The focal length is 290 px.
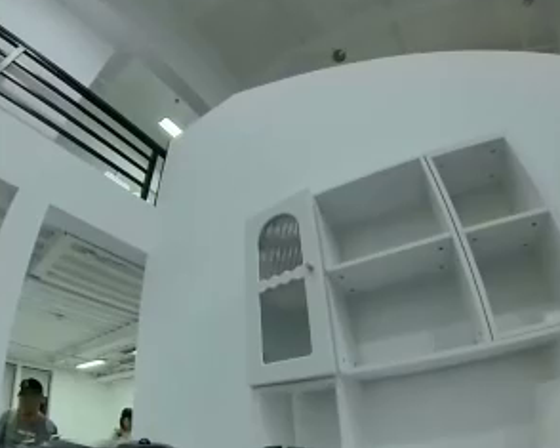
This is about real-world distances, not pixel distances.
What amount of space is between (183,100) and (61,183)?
262.8 centimetres

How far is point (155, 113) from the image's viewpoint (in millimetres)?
3985

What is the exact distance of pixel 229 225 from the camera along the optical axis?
5.524 ft

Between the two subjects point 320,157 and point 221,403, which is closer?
point 221,403

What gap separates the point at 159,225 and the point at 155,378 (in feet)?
3.973

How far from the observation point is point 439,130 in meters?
1.233

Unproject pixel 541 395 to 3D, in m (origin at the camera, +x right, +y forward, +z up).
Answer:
(0.762, 0.548, -0.424)

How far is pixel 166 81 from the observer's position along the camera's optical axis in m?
3.707

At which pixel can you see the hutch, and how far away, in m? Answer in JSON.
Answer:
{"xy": [435, 283], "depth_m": 0.892}

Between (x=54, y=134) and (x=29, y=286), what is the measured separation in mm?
1675

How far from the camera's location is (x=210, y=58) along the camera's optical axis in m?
3.959

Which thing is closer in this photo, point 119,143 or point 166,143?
point 119,143

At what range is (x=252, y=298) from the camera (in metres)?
0.947

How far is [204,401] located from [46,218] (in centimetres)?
159.6

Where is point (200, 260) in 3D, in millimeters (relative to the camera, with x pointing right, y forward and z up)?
(-471, 1690, -203)

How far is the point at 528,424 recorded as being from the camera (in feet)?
1.719

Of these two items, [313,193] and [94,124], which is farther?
[94,124]

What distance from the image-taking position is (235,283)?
143.4 cm
